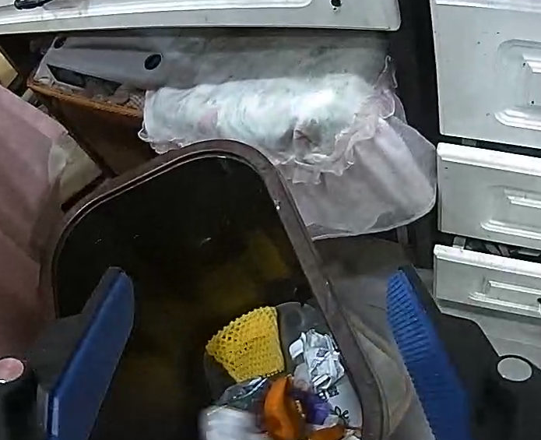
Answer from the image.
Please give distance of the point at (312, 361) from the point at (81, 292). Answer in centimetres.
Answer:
24
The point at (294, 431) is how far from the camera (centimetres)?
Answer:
41
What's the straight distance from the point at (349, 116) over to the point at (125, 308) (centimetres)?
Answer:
36
